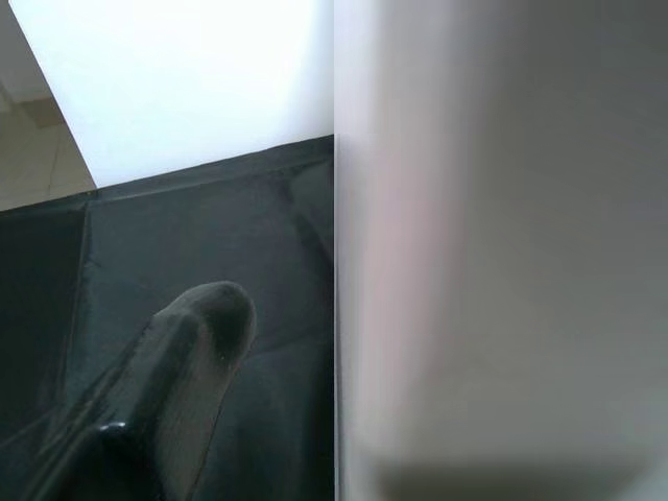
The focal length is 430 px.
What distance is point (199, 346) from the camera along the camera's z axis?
76mm

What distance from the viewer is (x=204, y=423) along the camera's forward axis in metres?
0.074

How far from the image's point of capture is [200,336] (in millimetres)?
77

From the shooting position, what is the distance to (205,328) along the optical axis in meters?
0.080

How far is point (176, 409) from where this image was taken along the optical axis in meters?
0.064

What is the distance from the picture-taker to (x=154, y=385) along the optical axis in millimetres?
63

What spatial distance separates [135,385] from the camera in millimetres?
62
